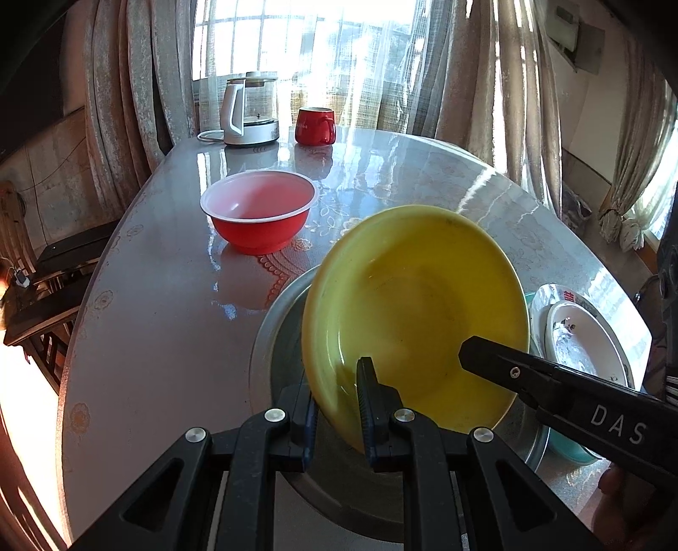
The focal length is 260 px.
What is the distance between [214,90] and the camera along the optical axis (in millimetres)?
605

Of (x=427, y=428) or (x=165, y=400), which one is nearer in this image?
(x=427, y=428)

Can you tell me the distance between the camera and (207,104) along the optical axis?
64.2cm

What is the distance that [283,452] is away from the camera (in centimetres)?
6.4

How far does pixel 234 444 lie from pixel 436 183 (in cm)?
50.8

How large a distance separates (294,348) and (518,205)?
60.3cm

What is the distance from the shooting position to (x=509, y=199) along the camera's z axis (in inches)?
18.83

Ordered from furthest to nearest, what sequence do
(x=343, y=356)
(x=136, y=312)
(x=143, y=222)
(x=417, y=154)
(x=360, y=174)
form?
(x=417, y=154) → (x=360, y=174) → (x=143, y=222) → (x=136, y=312) → (x=343, y=356)

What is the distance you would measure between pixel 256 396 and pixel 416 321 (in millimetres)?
93

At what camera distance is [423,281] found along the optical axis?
14.1cm

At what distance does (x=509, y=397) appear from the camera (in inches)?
3.94

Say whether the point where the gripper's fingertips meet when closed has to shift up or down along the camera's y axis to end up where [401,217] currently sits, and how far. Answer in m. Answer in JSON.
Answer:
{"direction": "up", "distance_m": 0.071}

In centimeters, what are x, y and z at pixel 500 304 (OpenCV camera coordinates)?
(8.9, 0.5, 12.1)

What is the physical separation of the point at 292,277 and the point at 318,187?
7.71 inches

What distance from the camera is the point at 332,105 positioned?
0.829m

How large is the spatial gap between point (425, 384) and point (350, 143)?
0.599 metres

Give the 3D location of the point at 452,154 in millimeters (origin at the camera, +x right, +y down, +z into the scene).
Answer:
(362, -436, 663)

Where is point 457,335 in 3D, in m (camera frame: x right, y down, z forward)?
(0.070, 0.023, 0.137)

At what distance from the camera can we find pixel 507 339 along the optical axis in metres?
0.116

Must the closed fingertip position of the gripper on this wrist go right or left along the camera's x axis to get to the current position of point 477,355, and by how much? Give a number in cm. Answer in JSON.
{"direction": "right", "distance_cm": 6.8}

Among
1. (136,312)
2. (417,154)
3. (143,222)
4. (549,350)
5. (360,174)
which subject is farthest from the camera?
(417,154)

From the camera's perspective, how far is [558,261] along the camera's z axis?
0.333 m

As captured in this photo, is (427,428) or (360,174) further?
(360,174)

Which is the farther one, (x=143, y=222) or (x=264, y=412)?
(x=143, y=222)

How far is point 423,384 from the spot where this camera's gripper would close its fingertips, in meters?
0.051

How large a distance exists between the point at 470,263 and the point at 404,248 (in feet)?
0.126

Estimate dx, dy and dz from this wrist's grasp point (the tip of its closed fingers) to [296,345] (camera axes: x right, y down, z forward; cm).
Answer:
(-2.1, -0.8, 0.4)
